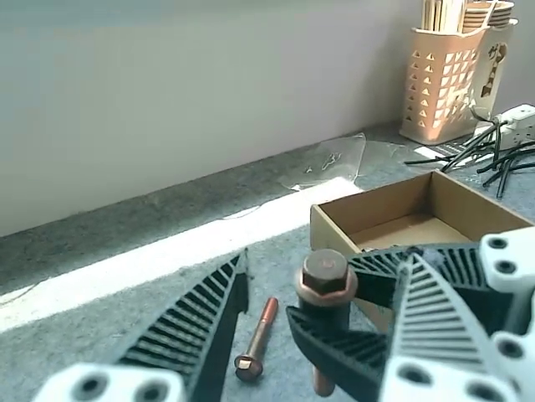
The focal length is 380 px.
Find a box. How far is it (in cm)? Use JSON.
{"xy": [428, 208], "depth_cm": 41.6}
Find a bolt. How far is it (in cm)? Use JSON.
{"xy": [247, 363], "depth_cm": 26.3}
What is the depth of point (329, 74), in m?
0.557
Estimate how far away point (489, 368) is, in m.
0.074
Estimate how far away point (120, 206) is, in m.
0.472
